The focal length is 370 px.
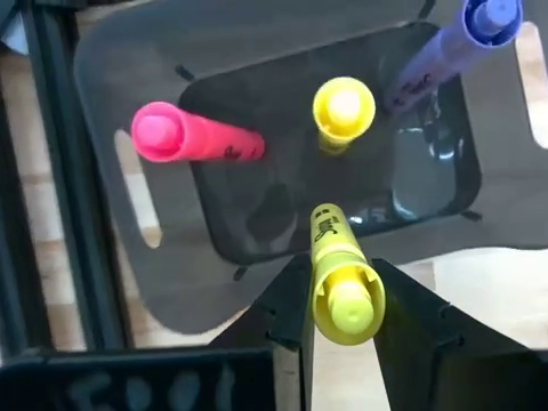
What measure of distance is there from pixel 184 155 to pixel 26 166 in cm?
18.2

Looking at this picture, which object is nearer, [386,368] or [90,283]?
[386,368]

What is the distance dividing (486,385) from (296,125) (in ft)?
0.659

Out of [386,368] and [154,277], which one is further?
[154,277]

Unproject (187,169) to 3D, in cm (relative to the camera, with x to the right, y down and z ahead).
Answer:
(-5.3, -2.3, 24.1)

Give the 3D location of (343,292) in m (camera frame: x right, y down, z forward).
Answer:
(0.016, 0.020, 0.082)

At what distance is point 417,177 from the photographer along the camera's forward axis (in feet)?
0.737

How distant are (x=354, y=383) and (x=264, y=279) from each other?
0.093 meters

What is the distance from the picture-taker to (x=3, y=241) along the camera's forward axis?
239mm

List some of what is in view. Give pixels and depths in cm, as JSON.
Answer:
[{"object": "dark bin", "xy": [515, 171], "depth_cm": 21.7}, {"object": "pink marker", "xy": [190, 135], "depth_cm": 12.0}, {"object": "yellow marker", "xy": [341, 274], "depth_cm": 8.9}]

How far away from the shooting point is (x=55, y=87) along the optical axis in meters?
0.228

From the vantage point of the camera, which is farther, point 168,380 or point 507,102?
point 507,102

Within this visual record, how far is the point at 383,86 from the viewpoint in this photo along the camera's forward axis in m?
0.222

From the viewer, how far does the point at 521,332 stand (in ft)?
0.736

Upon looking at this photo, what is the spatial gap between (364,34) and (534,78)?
4.27 inches

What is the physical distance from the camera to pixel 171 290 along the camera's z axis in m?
0.250

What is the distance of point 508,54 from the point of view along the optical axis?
21.1 cm

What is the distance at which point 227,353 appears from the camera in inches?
1.44
